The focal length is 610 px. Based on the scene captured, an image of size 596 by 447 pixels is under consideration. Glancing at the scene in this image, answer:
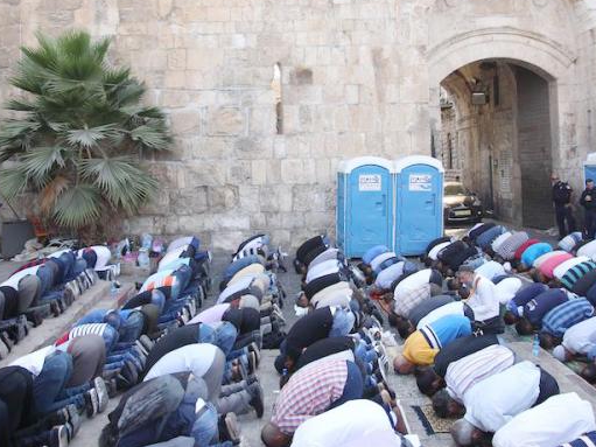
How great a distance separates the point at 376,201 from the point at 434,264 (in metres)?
1.93

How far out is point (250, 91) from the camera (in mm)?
12297

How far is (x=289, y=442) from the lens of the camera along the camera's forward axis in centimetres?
495

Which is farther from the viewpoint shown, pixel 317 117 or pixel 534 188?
pixel 534 188

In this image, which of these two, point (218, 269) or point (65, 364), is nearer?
point (65, 364)

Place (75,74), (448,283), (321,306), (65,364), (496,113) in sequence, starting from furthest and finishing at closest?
(496,113) → (75,74) → (448,283) → (321,306) → (65,364)

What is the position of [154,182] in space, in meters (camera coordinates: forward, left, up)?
(11.79, 2.71, 0.80)

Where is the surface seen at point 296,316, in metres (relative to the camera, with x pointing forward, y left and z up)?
(8.55, 0.00, -1.25)

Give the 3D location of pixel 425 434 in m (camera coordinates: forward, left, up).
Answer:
(5.16, -1.05, -1.71)

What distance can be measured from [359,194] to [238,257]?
2.55 meters

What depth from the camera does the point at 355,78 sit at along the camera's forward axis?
12.2 meters

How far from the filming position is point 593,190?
37.8 feet

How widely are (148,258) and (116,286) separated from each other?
110 cm

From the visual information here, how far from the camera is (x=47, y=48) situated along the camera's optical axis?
10.9 meters

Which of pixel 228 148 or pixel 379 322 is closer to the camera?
pixel 379 322

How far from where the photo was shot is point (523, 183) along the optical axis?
50.6 feet

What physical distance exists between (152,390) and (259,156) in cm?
849

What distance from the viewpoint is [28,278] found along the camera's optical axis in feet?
25.4

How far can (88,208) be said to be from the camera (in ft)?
36.0

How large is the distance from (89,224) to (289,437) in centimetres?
806

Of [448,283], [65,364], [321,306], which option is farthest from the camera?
[448,283]

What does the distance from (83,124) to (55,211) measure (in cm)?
163

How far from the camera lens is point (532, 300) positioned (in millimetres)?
7255
